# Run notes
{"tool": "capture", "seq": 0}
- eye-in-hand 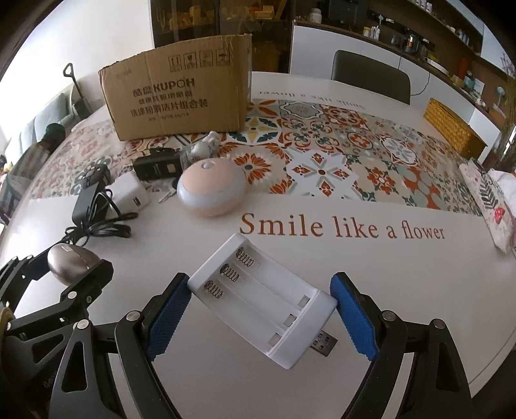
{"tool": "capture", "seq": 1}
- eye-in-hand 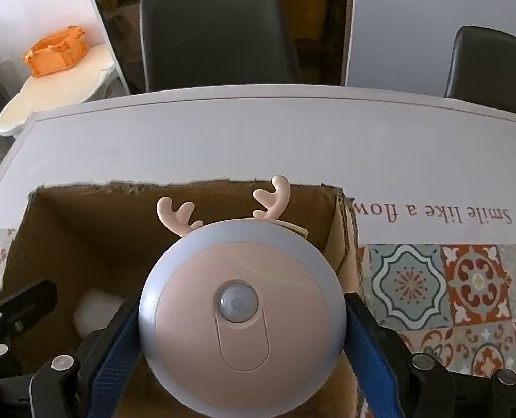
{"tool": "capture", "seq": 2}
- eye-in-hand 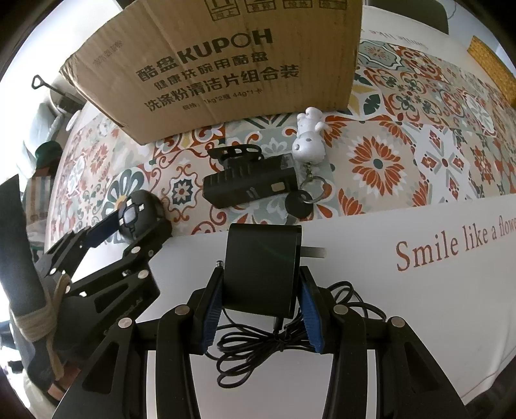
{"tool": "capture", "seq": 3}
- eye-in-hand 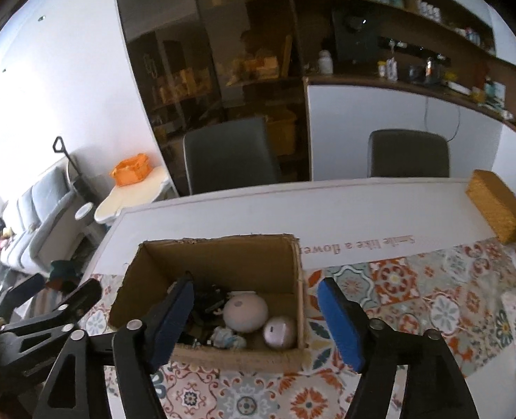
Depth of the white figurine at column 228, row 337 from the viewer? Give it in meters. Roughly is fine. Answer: About 0.28 meters.
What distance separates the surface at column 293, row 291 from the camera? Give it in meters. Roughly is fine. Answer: Somewhere near 0.34 meters.
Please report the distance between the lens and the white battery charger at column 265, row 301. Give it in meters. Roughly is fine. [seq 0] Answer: It's roughly 0.10 meters from the lens.
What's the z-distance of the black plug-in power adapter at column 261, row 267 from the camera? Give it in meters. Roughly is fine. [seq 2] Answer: 0.10 meters.
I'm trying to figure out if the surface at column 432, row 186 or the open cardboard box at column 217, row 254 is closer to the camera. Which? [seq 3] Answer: The open cardboard box at column 217, row 254, it seems.
